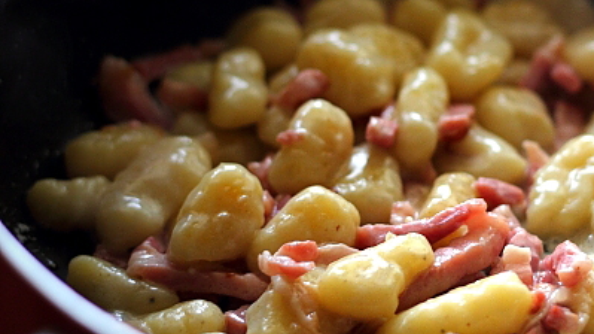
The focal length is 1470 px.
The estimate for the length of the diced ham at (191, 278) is 33 mm.
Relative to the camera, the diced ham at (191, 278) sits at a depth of 356 mm.
